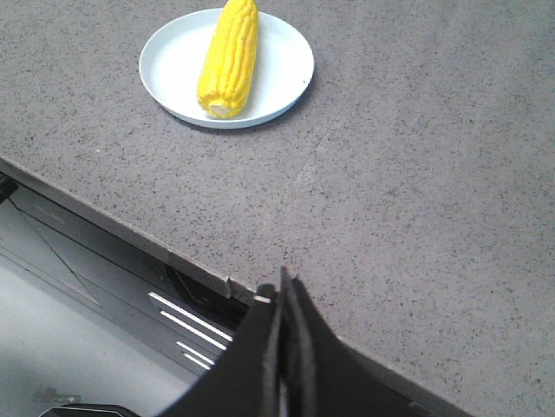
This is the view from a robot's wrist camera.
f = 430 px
Query: Can you tell how far the grey speckled tabletop @ column 416, row 174 is from the camera (centimetres)? A rough figure will do.
Result: 40 cm
Query: As seen in the photo, which lies farther from the camera: the spot at pixel column 257, row 261 or the plate @ column 282, row 69?
Result: the plate @ column 282, row 69
Query: The spot at pixel column 501, row 104: how much farther than the spot at pixel column 481, row 263 (centimetres)? A rough figure will do.
Result: 11 cm
Query: Please compute the straight-line distance between the spot at pixel column 342, row 203 and the plate @ column 282, row 69. Answer in centimetres. A rough figure will do.
Result: 18 cm
Query: Camera distance of the spot at pixel column 144, row 367 (centimetres)? A rough figure will do.
Result: 107 cm
Query: How far into the scene is the spot at pixel column 506, row 26, counting from the camera (centimetres)? A rough figure will do.
Result: 54 cm
